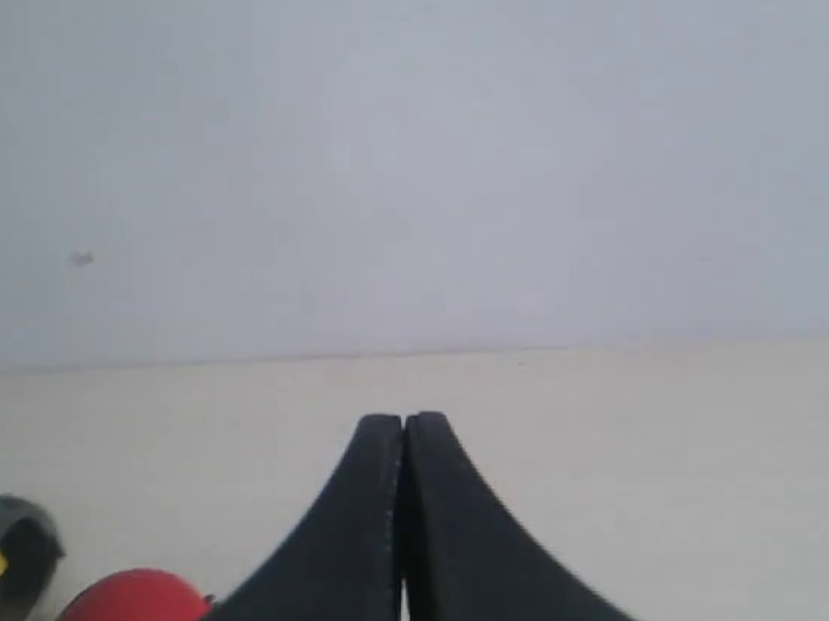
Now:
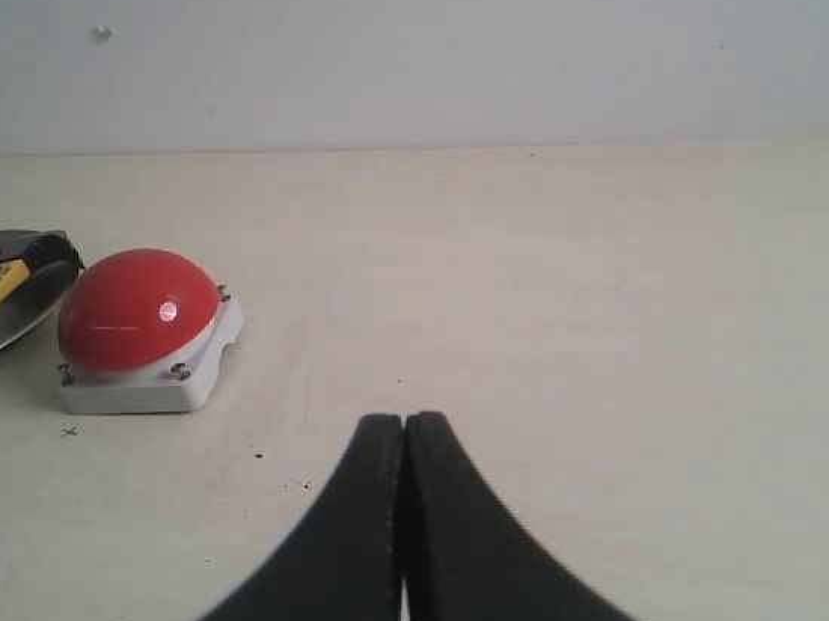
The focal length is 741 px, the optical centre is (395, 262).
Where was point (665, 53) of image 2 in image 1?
[647, 265]
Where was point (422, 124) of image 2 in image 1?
[410, 331]
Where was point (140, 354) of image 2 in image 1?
out of view
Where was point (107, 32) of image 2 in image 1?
[88, 257]
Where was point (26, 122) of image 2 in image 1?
[5, 341]
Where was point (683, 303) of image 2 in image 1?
[699, 575]
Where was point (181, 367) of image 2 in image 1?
out of view
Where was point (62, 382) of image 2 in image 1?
out of view
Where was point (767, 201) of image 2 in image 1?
[766, 424]
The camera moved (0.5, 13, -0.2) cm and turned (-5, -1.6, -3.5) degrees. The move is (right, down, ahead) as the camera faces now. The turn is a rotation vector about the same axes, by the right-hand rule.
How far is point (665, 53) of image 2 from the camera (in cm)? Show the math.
Same point in image 1: (647, 265)
Lens distortion: small
Without the rotation = (647, 265) rotated by (5, 1.6, 3.5) degrees = (672, 216)
Disparity in y = 216 - 53 = 163 px
Pixels from centre = 216 - 262 = -46 px
Depth = (focal length * move down - pixels from centre * move ahead) / disparity = (741 * 13 - (-46) * (-0.2)) / 163 = (9633 - 9.2) / 163 = 9623.8 / 163 = 59.0 cm
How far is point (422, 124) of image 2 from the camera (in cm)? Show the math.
Same point in image 1: (410, 331)
Lens distortion: small
Without the rotation = (410, 331) rotated by (5, 1.6, 3.5) degrees = (428, 268)
Disparity in y = 268 - 124 = 144 px
Pixels from centre = 268 - 262 = 6 px
Depth = (focal length * move down - pixels from centre * move ahead) / disparity = (741 * 13 - 6 * (-0.2)) / 144 = (9633 - (-1.2)) / 144 = 9634.2 / 144 = 66.9 cm
